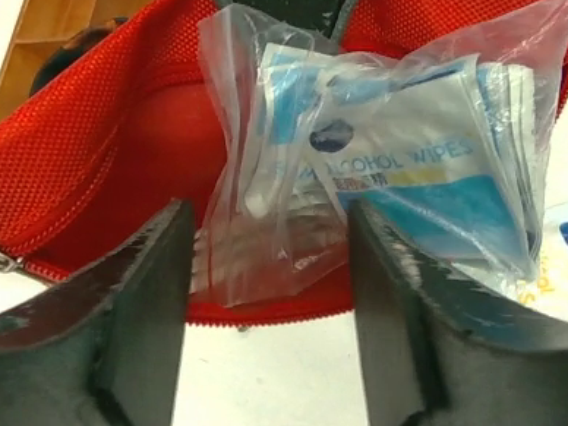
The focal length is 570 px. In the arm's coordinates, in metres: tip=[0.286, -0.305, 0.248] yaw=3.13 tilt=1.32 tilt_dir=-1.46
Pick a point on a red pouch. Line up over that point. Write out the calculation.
Red pouch: at (119, 138)
Going straight down, the gripper lands at: (267, 211)
Error right in the image ≈ -0.025 m
Error up in the image ≈ 0.014 m
Image right, in the arm's axes = (cos(yaw), sin(yaw)) = (cos(3.13), sin(3.13)) = (-1.000, 0.012)
Image up, in the arm's axes = (-sin(yaw), cos(yaw)) = (-0.012, -1.000)
Move = error right × image right + error up × image up = -0.025 × (-1.000, 0.012) + 0.014 × (-0.012, -1.000) = (0.025, -0.014) m
Goal = tip + move = (0.286, -0.305) + (0.025, -0.014) = (0.311, -0.319) m
Length of the move = √(0.025² + (-0.014)²) = 0.029 m
Lined up before moving (within 0.02 m)? 0.029 ≥ 0.02, so no
